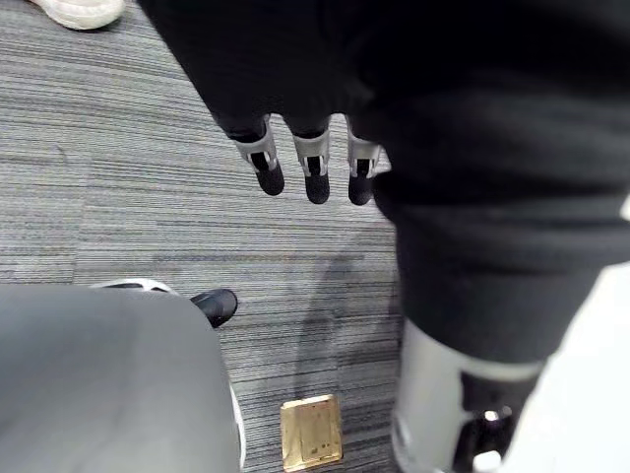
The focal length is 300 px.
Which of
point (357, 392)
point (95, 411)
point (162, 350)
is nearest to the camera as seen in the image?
point (95, 411)

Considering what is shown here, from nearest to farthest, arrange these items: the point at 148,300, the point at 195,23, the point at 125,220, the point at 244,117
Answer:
the point at 195,23, the point at 244,117, the point at 148,300, the point at 125,220

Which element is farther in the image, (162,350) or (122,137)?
(122,137)

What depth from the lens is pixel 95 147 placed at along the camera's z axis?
1.706 ft

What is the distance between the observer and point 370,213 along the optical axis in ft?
2.160

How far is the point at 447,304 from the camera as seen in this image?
6.7cm

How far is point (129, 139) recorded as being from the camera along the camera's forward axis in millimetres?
539

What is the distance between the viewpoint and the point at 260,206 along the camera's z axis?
58.5 cm

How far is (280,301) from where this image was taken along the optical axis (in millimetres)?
559

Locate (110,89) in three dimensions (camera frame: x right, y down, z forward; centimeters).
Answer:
(-39.2, -28.8, 54.9)

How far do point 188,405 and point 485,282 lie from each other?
0.157m

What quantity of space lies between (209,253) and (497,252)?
1.766ft

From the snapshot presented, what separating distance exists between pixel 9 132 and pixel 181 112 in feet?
0.891

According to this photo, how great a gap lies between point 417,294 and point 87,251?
1.895 ft

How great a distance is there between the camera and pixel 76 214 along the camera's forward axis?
1.610ft

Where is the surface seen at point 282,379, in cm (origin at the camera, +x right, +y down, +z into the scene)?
(-7.4, 24.0, 53.4)

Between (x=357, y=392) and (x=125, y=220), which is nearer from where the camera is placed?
(x=125, y=220)

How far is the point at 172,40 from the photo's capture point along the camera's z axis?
0.065m

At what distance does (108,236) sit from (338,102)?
22.06 inches

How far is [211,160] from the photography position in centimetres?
57.5

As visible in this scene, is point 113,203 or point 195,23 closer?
point 195,23

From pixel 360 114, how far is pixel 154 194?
1.849ft

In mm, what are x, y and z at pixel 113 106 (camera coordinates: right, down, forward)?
(-382, -252, 543)
